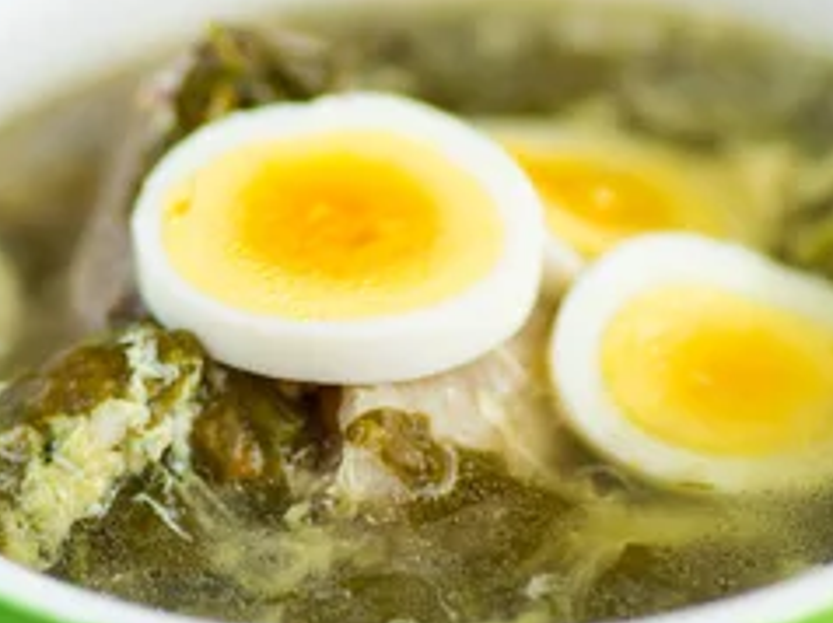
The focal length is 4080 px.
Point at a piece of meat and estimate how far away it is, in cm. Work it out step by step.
Pixel: (173, 120)
Edge pixels: (68, 309), (278, 29)
Size in the image = √((278 - 68)² + (309 - 29)²) = 350 px
Actual size ≈ 3.8 cm
Distance = focal length · actual size / size in the image = 4080 · 3.8 / 350 = 44.3 cm
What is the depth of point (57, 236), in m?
0.461
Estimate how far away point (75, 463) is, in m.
0.406
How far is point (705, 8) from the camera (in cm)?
48.1
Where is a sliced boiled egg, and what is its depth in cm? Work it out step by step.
Pixel: (341, 239)
Edge pixels: (131, 232), (540, 246)
Size in the image = √((540 - 131)² + (246 - 232)²) = 409 px
Actual size ≈ 4.2 cm
Distance = focal length · actual size / size in the image = 4080 · 4.2 / 409 = 41.9 cm
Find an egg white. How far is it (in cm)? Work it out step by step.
Pixel: (348, 337)
Edge pixels: (134, 250), (540, 257)
Size in the image = √((540 - 134)² + (257 - 250)²) = 406 px
Actual size ≈ 4.1 cm
Distance = focal length · actual size / size in the image = 4080 · 4.1 / 406 = 41.2 cm
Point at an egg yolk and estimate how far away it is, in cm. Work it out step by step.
Pixel: (330, 225)
Edge pixels: (162, 225), (502, 225)
Size in the image = 502 - 162 = 340 px
Actual size ≈ 3.5 cm
Distance = focal length · actual size / size in the image = 4080 · 3.5 / 340 = 42.0 cm
